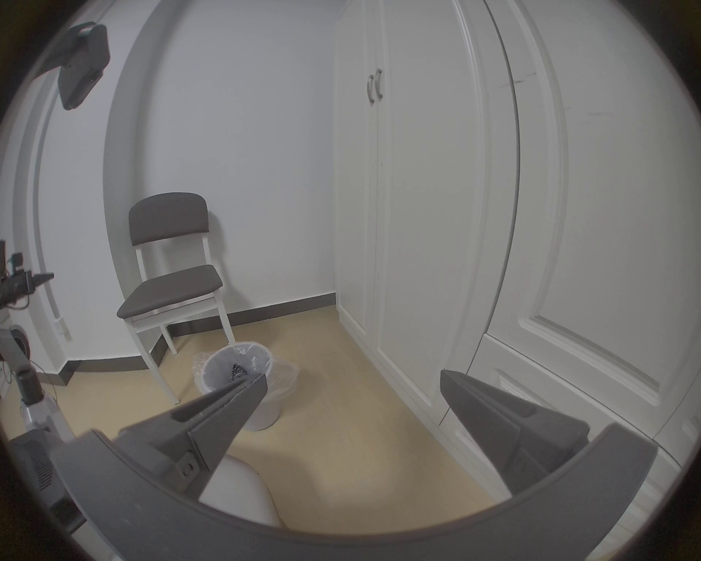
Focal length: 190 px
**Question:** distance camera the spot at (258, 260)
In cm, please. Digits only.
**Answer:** 102.3

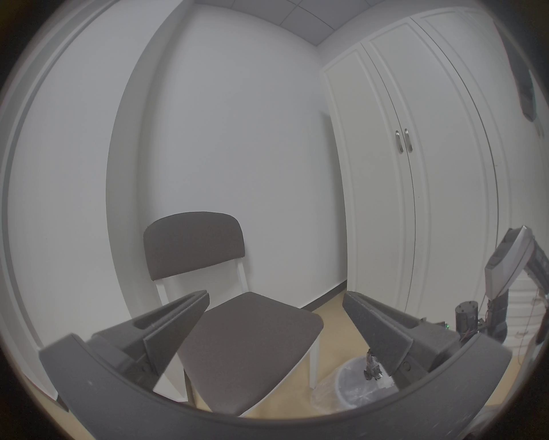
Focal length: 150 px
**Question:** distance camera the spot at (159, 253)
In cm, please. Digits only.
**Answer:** 38.3

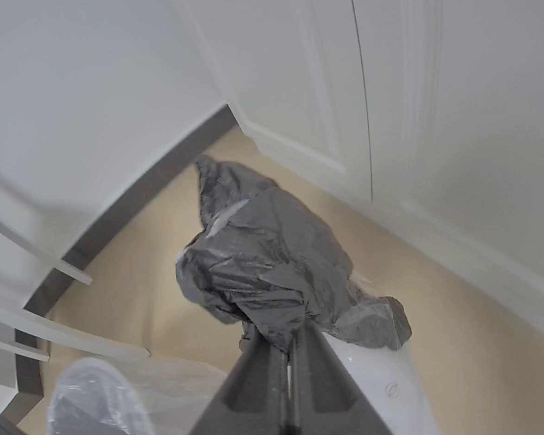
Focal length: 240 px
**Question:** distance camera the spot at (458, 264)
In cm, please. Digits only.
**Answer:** 31.4

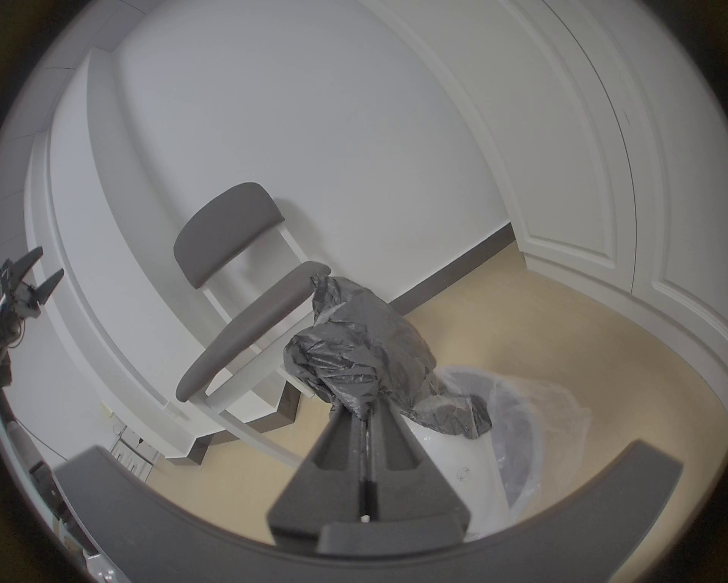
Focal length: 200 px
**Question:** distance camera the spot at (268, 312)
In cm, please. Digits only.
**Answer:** 27.9

